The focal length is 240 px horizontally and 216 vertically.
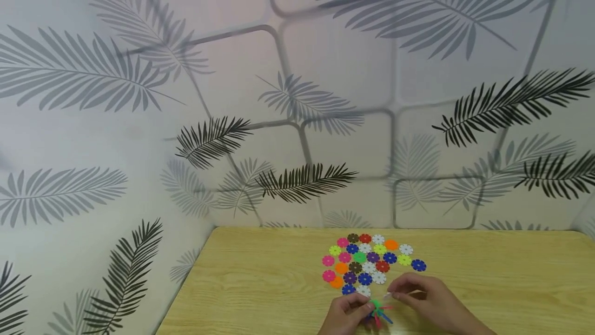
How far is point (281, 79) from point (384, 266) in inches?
21.08

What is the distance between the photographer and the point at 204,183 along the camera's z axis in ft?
2.261

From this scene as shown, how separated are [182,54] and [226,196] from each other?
1.379 ft

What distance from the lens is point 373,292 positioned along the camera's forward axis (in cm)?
55.0

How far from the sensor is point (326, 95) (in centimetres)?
47.0

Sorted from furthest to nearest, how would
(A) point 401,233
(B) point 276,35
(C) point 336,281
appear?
(A) point 401,233
(C) point 336,281
(B) point 276,35

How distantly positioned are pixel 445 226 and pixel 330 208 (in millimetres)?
307

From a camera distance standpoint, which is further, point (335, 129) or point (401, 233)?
point (401, 233)

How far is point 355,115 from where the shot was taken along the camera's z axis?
19.12 inches

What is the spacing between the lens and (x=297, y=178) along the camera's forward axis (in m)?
0.634

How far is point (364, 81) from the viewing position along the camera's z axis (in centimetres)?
44.4

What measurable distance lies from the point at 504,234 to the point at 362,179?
390 mm

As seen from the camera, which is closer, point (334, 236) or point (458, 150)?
point (458, 150)

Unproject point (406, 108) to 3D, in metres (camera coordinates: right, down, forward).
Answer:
(0.216, -0.128, 0.470)

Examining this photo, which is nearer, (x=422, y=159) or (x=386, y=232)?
(x=422, y=159)

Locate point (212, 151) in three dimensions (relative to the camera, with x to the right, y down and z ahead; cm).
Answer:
(-20.9, -4.5, 59.8)

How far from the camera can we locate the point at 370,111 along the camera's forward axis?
0.481 meters

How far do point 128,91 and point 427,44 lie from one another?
1.897ft

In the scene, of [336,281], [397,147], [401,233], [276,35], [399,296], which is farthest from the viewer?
[401,233]

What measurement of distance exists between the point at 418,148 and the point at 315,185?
0.263 m

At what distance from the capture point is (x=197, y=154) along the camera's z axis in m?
0.612

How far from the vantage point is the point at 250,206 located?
2.397 ft

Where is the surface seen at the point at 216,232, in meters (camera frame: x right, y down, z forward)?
(-0.266, 0.239, 0.801)
